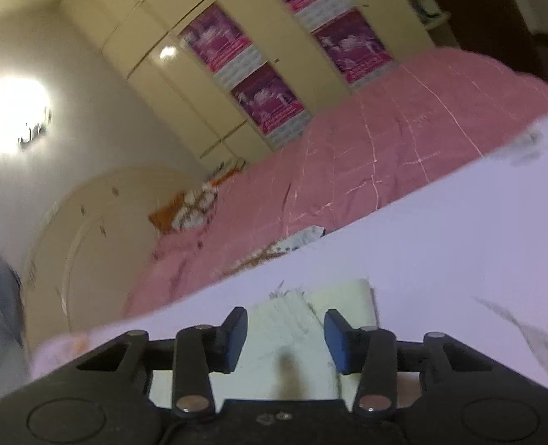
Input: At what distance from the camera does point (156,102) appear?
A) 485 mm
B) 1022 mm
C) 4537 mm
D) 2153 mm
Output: D) 2153 mm
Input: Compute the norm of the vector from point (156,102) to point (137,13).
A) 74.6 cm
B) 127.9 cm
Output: A) 74.6 cm
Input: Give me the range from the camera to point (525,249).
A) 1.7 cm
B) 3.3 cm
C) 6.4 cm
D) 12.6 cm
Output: D) 12.6 cm
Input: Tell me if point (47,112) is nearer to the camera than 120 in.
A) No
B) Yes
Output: B) Yes
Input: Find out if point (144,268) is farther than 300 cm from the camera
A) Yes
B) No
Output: B) No
